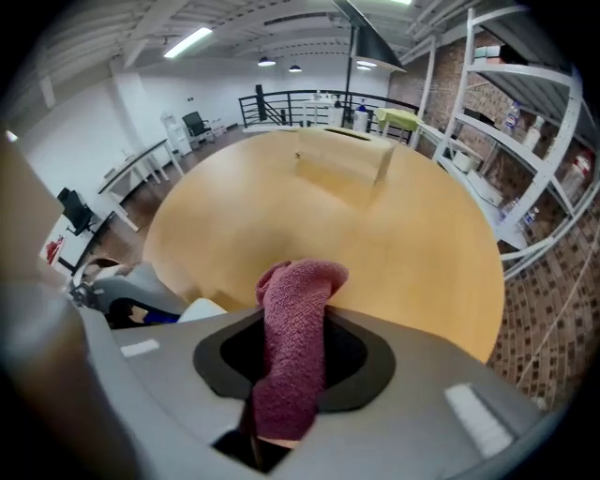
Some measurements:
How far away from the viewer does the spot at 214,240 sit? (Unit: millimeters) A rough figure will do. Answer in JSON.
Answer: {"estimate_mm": 232}
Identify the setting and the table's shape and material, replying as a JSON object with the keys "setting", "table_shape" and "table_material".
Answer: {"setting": "indoor workspace", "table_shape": "round", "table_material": "light wood or wood-look"}
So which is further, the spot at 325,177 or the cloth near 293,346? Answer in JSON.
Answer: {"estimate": "spot at 325,177"}
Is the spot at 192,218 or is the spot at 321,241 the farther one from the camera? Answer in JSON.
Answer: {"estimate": "spot at 192,218"}
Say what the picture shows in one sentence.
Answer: A fisheye view shows a gripper holding a dark pink cloth at the edge of a round, light wooden table in a large indoor workspace.
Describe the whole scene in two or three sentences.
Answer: A gripper at the bottom of the view holds a dark pink, fuzzy cloth over a round wooden table, with a pale box-like object at the table's far side. To the right, a light-coloured metal shelving unit holding bottles and other items stands by a brick wall. Desks, black chairs and a dark railing can be seen further back in the white-walled room.
